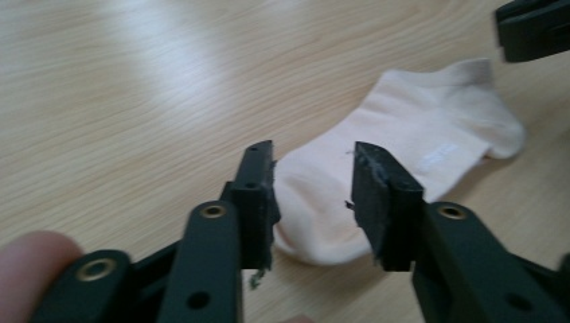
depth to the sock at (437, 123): 0.192 m
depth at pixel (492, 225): 0.161 m
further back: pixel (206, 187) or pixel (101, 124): pixel (101, 124)
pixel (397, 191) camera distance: 0.074 m
